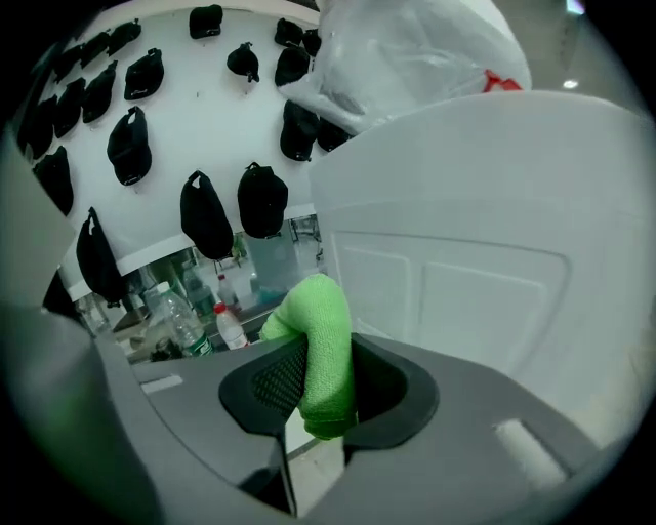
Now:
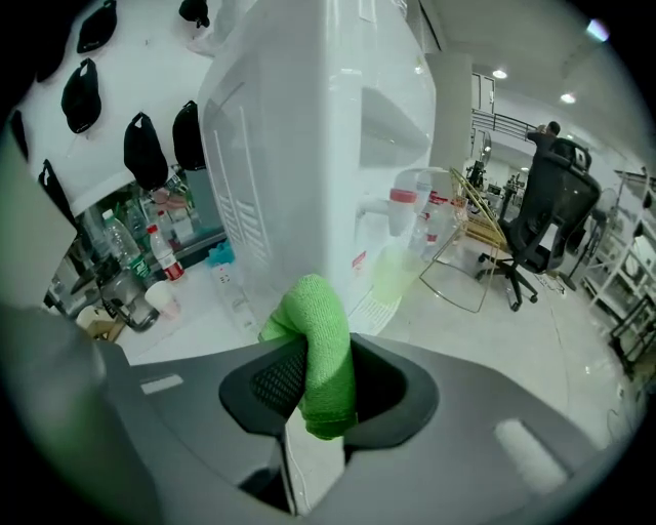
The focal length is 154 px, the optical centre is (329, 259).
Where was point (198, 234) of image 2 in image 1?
[259, 300]
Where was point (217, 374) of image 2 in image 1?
on the gripper
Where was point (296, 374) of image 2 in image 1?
on the gripper
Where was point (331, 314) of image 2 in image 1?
moved
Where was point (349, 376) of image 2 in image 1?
on the gripper
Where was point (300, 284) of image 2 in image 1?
moved
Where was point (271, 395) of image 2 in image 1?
on the gripper
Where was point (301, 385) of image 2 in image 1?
on the gripper
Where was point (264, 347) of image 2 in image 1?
on the gripper
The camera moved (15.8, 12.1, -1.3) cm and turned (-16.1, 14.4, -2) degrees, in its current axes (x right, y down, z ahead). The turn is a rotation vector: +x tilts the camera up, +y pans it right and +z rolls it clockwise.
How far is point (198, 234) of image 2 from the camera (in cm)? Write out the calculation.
In image 1: (259, 300)
Lens distortion: too large to triangulate
Depth ≈ 62.9 cm
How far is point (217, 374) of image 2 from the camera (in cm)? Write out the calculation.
In image 1: it moves with the camera, so can't triangulate
Depth ≈ 4.6 cm
